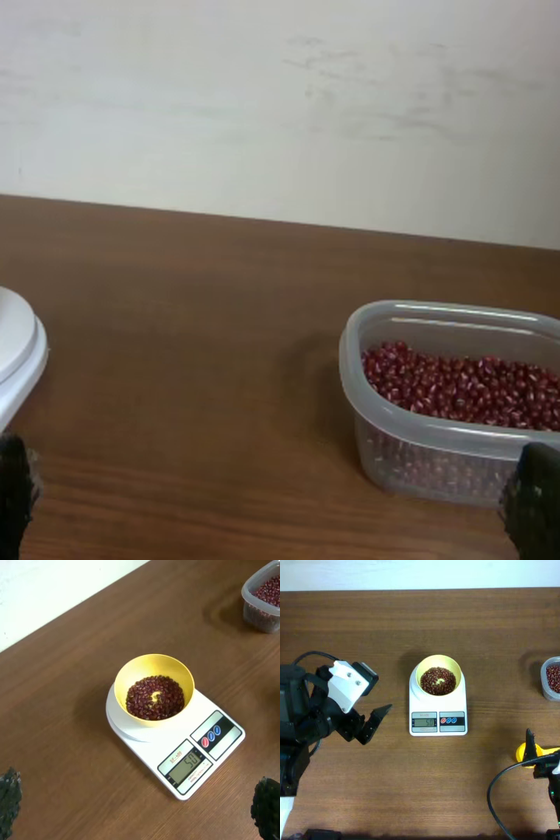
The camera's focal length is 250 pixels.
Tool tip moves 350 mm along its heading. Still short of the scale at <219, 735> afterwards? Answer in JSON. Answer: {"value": false}
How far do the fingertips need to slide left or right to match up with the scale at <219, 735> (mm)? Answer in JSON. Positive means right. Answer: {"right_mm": 123}
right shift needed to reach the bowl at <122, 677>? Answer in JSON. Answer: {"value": false}
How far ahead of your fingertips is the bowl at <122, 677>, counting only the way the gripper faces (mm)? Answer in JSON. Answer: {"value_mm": 303}
